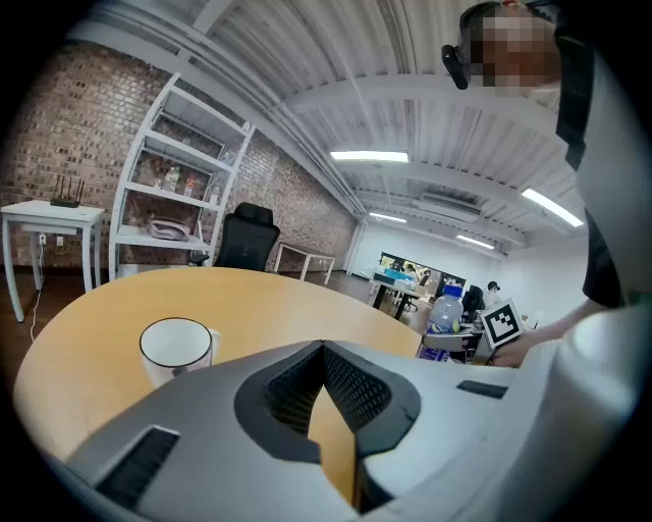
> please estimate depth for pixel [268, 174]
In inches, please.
90.5
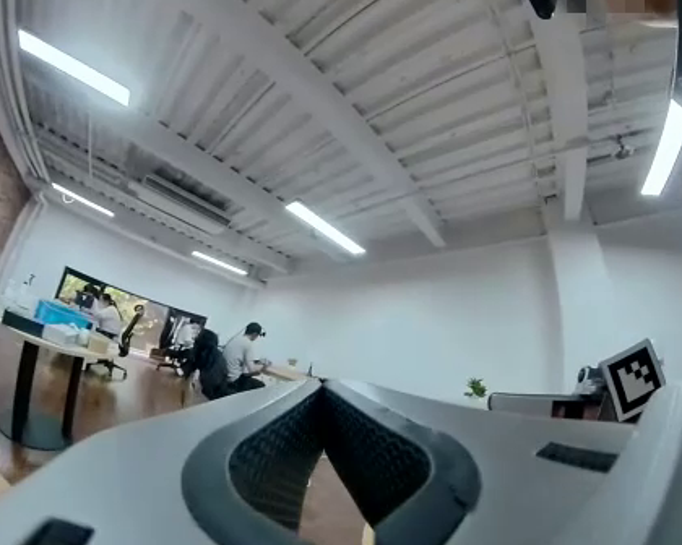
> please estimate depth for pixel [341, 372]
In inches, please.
147.3
